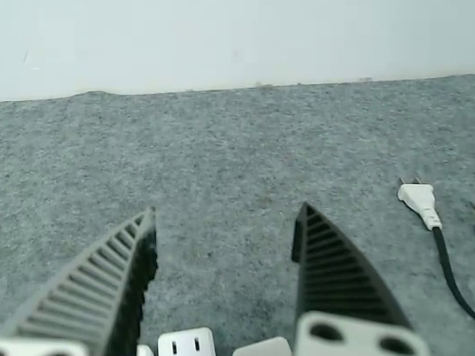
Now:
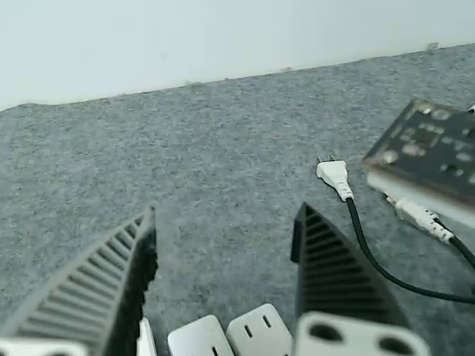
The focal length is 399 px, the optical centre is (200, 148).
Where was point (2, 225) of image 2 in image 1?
[66, 210]
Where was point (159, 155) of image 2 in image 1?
[225, 157]
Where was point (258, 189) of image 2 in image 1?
[331, 204]
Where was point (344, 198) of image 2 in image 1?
[430, 227]
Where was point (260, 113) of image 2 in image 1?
[334, 123]
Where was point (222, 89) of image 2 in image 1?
[294, 94]
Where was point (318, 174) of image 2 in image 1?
[400, 197]
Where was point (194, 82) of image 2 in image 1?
[265, 85]
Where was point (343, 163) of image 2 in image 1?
[430, 187]
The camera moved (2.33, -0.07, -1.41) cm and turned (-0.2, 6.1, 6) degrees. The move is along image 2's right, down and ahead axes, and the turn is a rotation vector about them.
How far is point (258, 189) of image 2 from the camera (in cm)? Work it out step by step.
Same point in image 1: (331, 204)
Lens distortion: small
Corrected for the turn = (331, 204) rotated by (0.2, -6.1, -6) degrees = (290, 190)
Parallax in x = 290 - 258 = 32 px
Pixels from centre = 290 - 200 = 90 px
Depth = (focal length × move right - pixels from centre × move ahead) / parallax = (399 × 2.33 - 90 × (-1.41)) / 32 = (929.67 - (-126.9)) / 32 = 1056.57 / 32 = 33.0 cm
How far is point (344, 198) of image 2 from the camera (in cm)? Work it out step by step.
Same point in image 1: (430, 227)
Lens distortion: small
Corrected for the turn = (430, 227) rotated by (0.2, -6.1, -6) degrees = (383, 200)
Parallax in x = 383 - 344 = 39 px
Pixels from centre = 383 - 200 = 183 px
Depth = (focal length × move right - pixels from centre × move ahead) / parallax = (399 × 2.33 - 183 × (-1.41)) / 39 = (929.67 - (-258.03)) / 39 = 1187.7 / 39 = 30.5 cm
